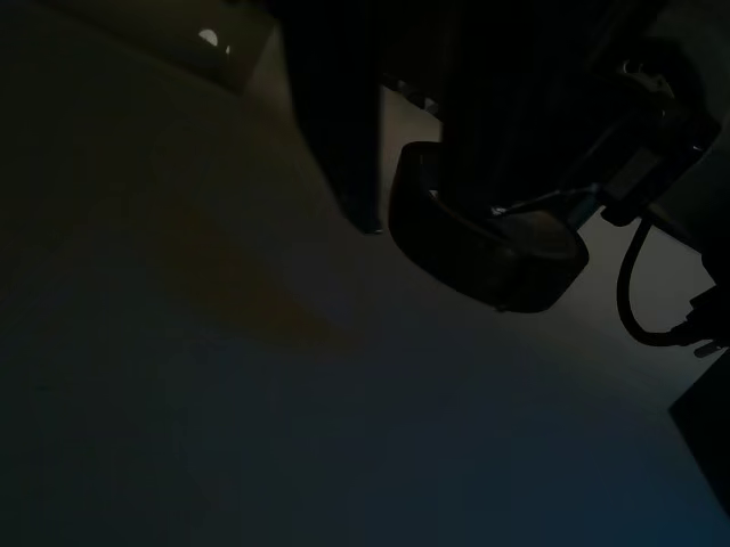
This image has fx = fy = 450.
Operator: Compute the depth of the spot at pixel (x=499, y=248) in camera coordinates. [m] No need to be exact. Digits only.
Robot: 0.10
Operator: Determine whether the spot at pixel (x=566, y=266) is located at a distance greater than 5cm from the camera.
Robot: yes
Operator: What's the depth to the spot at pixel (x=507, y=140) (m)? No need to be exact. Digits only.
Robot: 0.09
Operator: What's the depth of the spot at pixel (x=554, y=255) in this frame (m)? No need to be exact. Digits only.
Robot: 0.10
